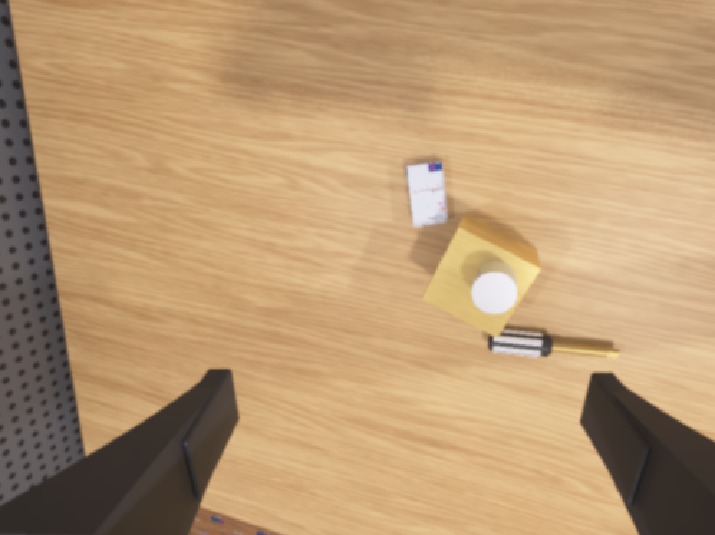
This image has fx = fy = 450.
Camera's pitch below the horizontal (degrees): 66
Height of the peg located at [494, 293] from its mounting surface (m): 0.030
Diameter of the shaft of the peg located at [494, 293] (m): 0.031
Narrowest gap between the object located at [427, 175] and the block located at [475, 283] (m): 0.011
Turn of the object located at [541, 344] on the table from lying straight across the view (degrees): 1
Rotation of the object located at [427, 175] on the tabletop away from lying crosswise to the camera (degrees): 80
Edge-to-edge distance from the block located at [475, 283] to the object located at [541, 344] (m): 0.016
